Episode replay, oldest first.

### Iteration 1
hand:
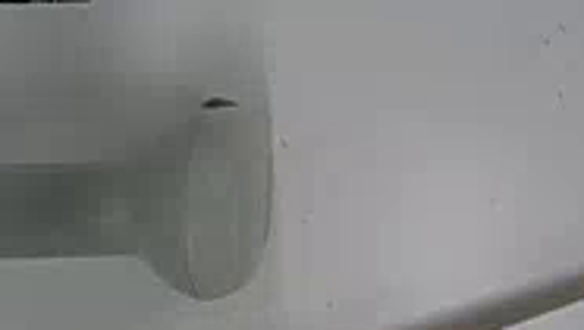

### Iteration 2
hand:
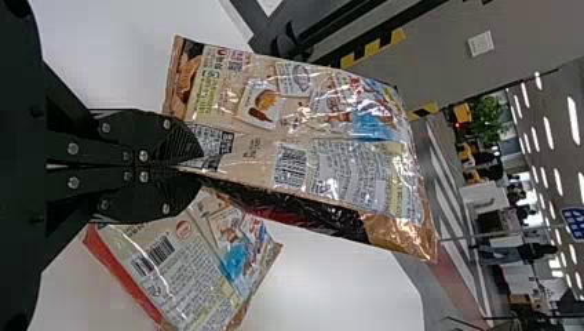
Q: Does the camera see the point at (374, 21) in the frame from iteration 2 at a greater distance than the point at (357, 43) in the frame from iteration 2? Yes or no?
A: yes
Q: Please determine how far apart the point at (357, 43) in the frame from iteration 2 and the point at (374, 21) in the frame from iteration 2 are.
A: I'd say 97.9 cm.
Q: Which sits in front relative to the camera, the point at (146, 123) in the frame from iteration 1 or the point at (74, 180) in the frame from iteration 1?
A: Closer: the point at (74, 180) in the frame from iteration 1
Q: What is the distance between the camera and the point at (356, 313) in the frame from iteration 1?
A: 32.1 cm, roughly.
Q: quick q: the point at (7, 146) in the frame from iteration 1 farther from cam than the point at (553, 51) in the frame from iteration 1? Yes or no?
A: no
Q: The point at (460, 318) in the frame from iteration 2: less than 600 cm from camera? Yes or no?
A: yes
